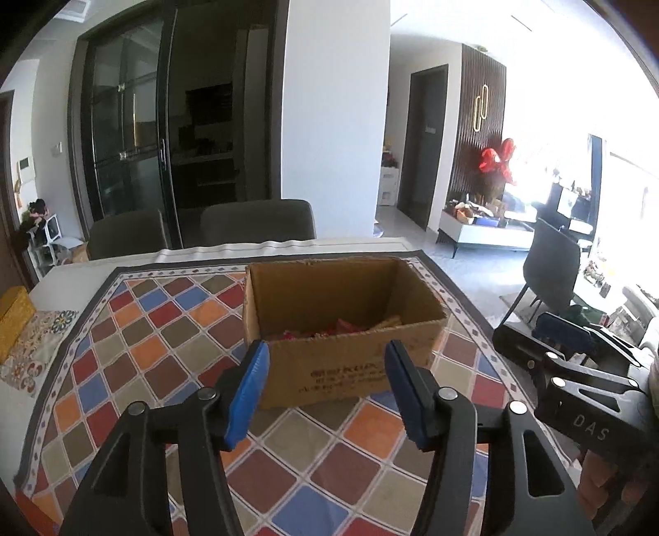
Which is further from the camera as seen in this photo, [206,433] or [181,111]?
[181,111]

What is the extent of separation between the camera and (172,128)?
100.26 inches

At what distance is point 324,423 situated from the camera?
30.5cm

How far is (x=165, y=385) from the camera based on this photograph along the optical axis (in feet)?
1.053

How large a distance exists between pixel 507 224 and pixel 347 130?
222.6cm

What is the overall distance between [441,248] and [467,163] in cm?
99.2

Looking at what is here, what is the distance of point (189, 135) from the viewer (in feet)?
8.815

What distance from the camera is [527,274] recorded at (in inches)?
46.25

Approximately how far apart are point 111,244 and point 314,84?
1248 millimetres

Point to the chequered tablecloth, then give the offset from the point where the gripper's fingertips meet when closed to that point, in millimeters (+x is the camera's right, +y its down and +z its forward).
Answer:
[165, 351], offset (-290, 92, 247)

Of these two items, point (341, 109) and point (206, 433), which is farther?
point (341, 109)

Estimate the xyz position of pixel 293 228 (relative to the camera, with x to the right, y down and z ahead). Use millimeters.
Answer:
(-104, -163, 785)

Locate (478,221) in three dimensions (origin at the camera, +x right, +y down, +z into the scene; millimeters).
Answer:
(1493, -579, 2115)

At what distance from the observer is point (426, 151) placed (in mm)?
2814

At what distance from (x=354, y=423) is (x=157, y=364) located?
1.107ft

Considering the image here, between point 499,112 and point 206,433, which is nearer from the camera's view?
point 206,433

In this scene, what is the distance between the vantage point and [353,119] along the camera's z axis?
1.224 metres

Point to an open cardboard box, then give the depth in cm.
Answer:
(321, 285), 38.2 cm

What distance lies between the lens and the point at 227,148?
2.854 meters

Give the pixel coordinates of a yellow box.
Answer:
[15, 318]
